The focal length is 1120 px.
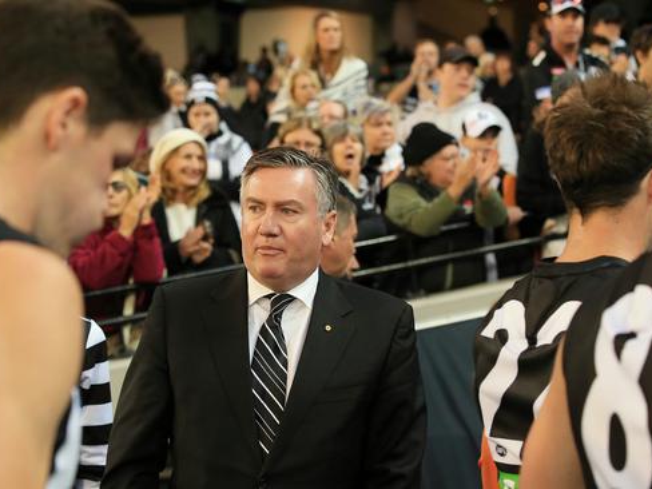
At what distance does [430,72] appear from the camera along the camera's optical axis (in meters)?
10.2

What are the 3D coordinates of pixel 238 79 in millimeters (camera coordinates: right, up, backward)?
(-1415, 2668, -18014)

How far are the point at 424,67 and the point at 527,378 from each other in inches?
289

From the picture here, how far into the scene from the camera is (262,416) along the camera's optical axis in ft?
10.9

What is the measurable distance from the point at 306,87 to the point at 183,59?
15800mm

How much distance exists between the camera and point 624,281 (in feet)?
6.60

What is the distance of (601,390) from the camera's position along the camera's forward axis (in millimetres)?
1951

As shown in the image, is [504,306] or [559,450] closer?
[559,450]

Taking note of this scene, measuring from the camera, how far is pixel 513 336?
286 centimetres

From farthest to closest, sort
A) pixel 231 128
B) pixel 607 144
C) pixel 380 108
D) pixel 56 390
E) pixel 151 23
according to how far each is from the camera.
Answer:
pixel 151 23 > pixel 231 128 > pixel 380 108 > pixel 607 144 > pixel 56 390

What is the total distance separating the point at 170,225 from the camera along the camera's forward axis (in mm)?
5919

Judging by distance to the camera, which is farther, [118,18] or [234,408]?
[234,408]

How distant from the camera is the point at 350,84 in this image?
8.46 metres

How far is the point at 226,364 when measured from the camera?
3348 mm

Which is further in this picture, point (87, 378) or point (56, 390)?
point (87, 378)

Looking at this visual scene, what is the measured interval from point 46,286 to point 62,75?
34 cm

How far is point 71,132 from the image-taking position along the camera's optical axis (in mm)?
1680

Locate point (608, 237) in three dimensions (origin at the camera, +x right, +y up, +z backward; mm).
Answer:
(693, 18, -2746)

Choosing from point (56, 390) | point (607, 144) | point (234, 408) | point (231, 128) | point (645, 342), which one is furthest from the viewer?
point (231, 128)

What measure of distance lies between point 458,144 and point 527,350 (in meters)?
4.00

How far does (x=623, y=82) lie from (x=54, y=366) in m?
1.86

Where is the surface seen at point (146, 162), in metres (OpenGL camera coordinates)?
(-1.18, 0.54, -7.34)

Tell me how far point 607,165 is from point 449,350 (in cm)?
247
